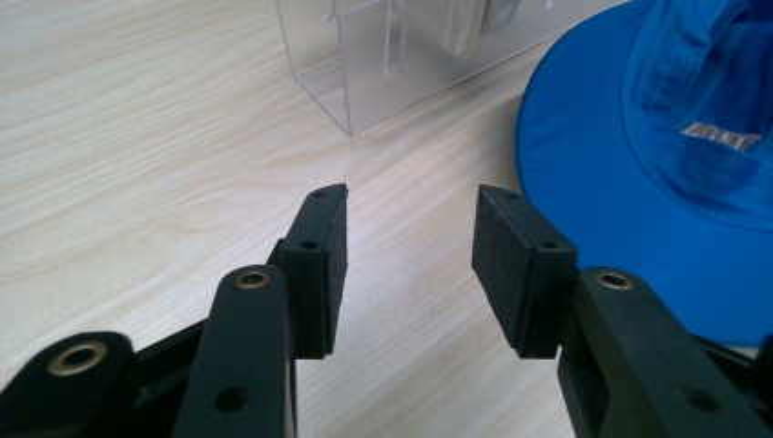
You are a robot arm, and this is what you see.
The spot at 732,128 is 0.8 in above the table.
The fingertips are 2.5 in off the table.
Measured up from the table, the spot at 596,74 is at 1.2 in.
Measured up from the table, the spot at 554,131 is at 0.8 in.
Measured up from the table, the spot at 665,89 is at 1.1 in.
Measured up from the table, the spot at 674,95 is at 1.0 in.
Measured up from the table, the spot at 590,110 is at 0.9 in.
